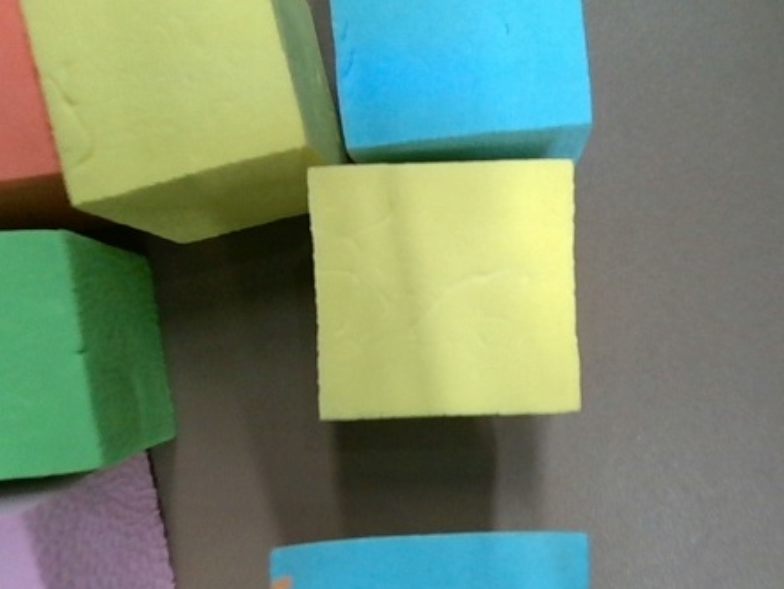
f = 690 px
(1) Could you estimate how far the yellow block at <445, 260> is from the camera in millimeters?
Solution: 161 mm
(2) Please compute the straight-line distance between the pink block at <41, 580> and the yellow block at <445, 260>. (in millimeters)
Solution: 124 mm
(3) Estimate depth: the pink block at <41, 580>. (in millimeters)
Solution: 165 mm
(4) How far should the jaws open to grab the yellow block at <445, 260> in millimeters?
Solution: 60 mm
